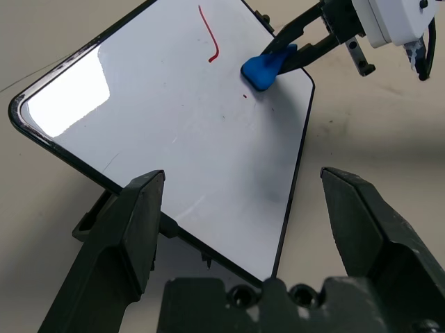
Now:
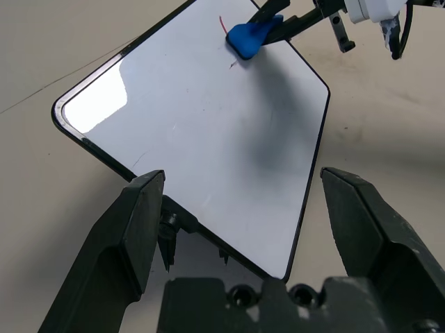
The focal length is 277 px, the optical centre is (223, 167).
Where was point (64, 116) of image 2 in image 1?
[24, 115]
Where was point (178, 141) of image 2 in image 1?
[155, 139]
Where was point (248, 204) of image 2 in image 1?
[232, 204]
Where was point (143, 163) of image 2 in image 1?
[116, 165]
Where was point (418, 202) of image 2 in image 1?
[403, 196]
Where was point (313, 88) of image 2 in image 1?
[297, 81]
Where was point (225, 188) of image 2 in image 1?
[207, 188]
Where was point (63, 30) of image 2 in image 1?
[34, 19]
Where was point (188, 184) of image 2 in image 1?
[166, 185]
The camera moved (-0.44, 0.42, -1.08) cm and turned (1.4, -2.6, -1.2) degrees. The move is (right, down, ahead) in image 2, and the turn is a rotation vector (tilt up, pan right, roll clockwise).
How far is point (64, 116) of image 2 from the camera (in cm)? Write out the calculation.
In image 1: (24, 115)
Lens distortion: small
Without the rotation = (24, 115) rotated by (-1.4, 2.6, 1.2) degrees = (44, 120)
Disparity in x = 44 - 64 = -20 px
Pixels from centre = 44 - 223 = -179 px
Depth = (focal length * move right - pixels from centre * move ahead) / disparity = (277 * (-0.44) - (-179) * (-1.08)) / (-20) = (-121.88 - 193.32) / (-20) = -315.2 / (-20) = 15.8 cm
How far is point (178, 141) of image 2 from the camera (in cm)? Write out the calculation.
In image 1: (155, 139)
Lens distortion: small
Without the rotation = (155, 139) rotated by (-1.4, 2.6, 1.2) degrees = (169, 145)
Disparity in x = 169 - 178 = -9 px, too small to triangulate
Estimated depth ~ 19.9 cm
